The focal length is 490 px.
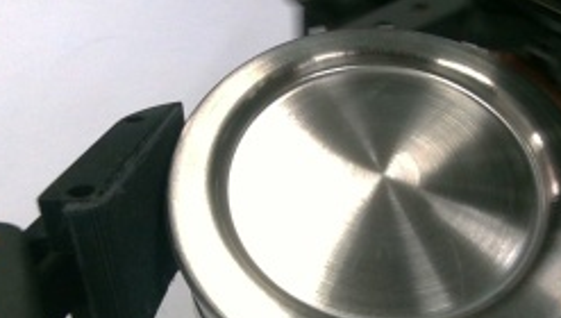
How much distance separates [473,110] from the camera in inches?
3.46

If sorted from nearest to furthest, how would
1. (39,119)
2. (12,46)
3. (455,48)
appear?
(455,48) → (39,119) → (12,46)

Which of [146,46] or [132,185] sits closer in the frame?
[132,185]

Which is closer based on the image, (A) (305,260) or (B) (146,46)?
(A) (305,260)

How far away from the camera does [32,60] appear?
35.1cm

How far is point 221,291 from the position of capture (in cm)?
7.4

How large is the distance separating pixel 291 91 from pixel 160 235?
35mm

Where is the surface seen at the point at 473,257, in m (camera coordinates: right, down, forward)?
(0.030, 0.015, 0.074)

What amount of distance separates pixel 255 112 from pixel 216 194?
0.70 inches

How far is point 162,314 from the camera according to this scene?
0.231 meters

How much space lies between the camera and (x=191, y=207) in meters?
0.082

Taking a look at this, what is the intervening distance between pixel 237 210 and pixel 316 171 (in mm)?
15

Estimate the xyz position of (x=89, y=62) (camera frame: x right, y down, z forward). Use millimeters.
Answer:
(-123, -63, 343)

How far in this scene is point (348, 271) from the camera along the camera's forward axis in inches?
2.93

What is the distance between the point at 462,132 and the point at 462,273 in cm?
2.6

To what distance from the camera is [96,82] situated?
330mm

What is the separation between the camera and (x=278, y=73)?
95 millimetres

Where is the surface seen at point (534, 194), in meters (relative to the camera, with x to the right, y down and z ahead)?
(0.043, 0.006, 0.078)

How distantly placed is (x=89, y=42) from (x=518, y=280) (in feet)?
1.126

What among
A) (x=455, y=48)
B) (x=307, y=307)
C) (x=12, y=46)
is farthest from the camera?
(x=12, y=46)

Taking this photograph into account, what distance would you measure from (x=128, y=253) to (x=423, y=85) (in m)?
0.060

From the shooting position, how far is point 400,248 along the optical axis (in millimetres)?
76

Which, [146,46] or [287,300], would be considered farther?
[146,46]
